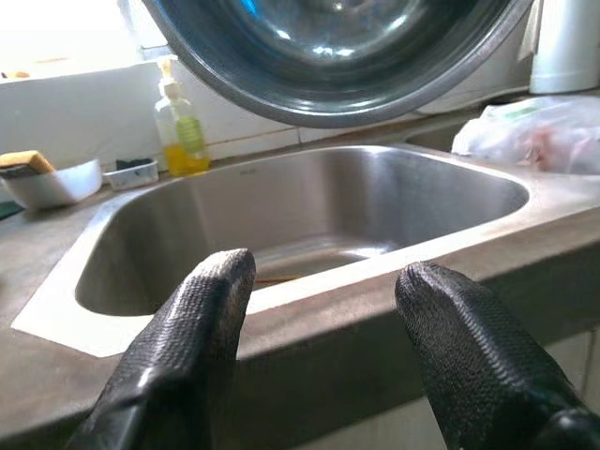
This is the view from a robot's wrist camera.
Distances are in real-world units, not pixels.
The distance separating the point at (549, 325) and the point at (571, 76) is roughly 27.4in.
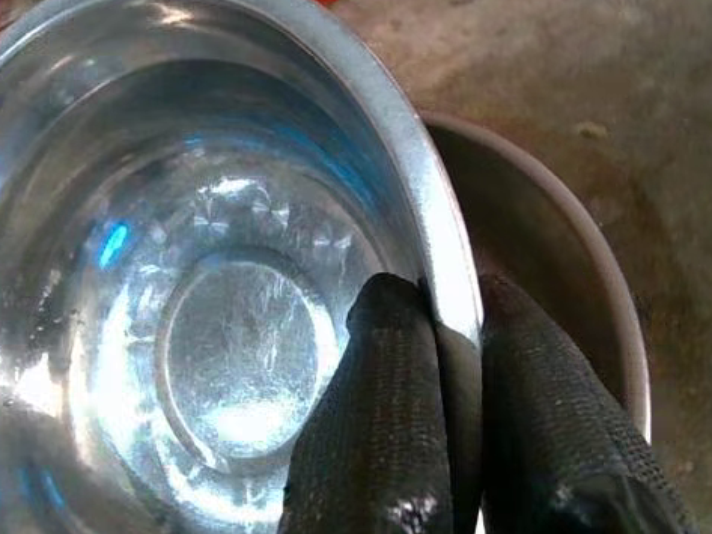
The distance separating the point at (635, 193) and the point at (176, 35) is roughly 5.4in.
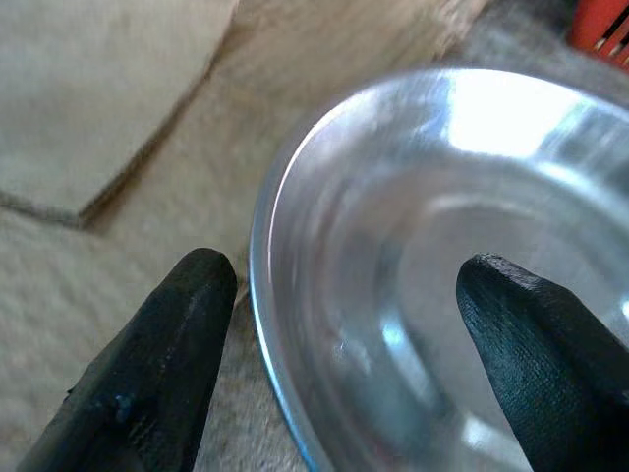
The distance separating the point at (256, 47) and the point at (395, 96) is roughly 2.8in.
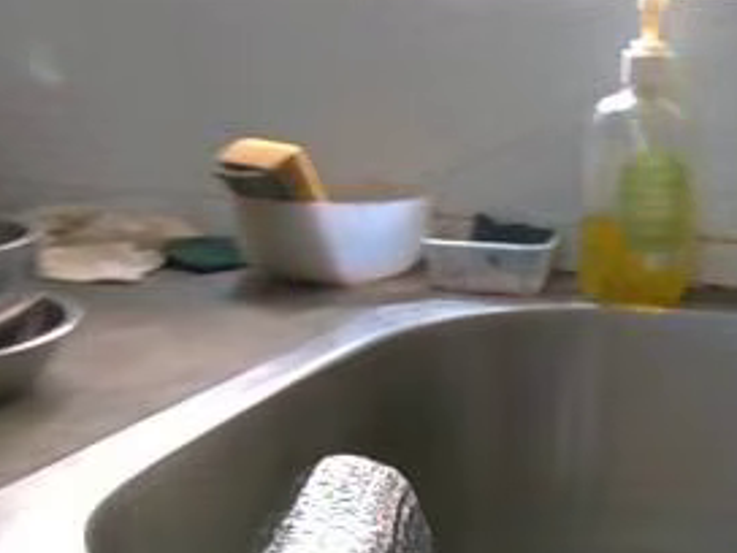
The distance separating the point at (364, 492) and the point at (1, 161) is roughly 35.4in.
